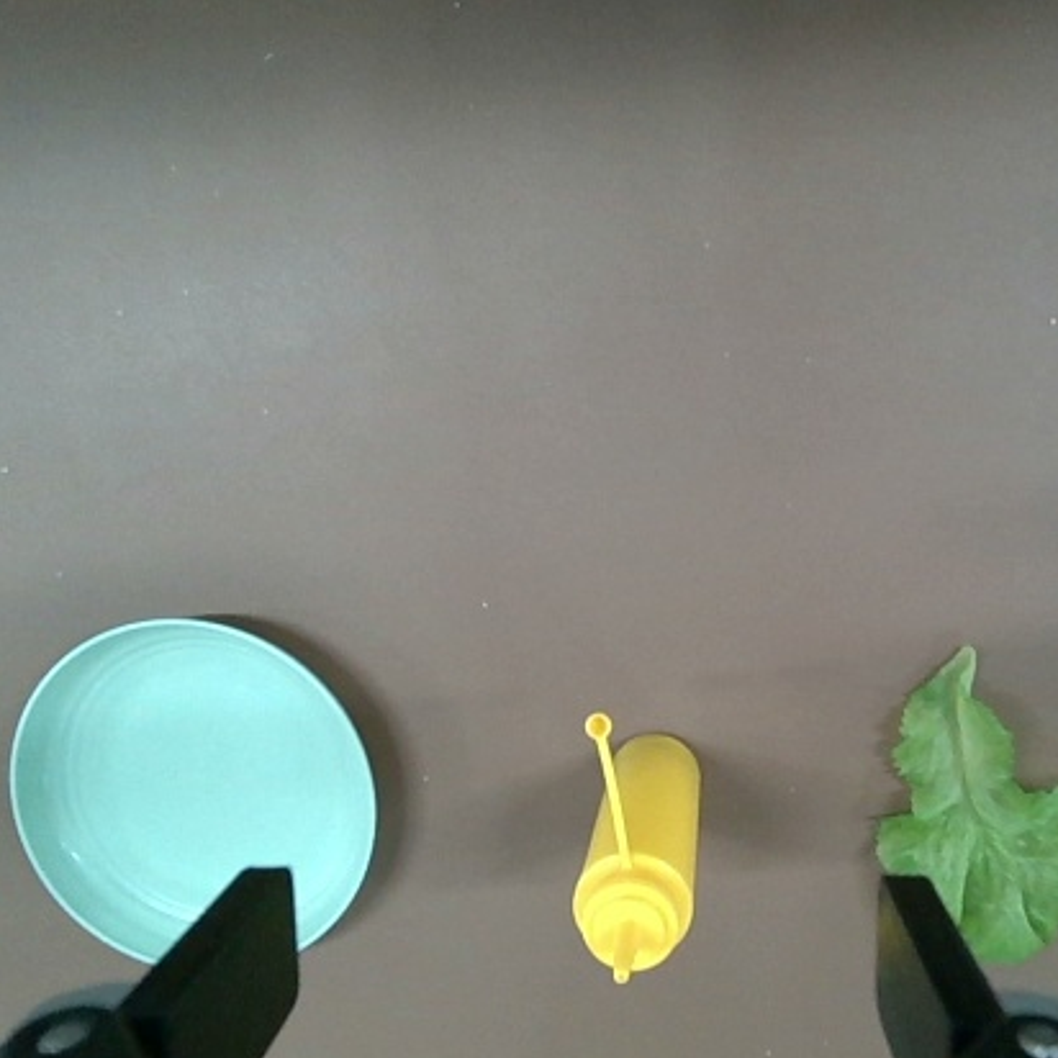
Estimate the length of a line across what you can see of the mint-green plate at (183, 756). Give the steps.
True span ≈ 19.5 cm
Opposite edges: (15, 804), (367, 769)
Span in pixels = √((367 - 15)² + (804 - 769)²) = 354 px
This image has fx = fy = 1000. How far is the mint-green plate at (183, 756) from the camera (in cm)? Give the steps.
Depth = focal length · true span / span in pixels = 1000 · 19.5 / 354 = 55.1 cm
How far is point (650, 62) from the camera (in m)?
0.471
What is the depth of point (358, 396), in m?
0.506
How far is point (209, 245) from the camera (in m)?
0.499
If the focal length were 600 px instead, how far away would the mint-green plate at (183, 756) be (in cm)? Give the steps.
Depth = focal length · true span / span in pixels = 600 · 19.5 / 354 = 33.1 cm
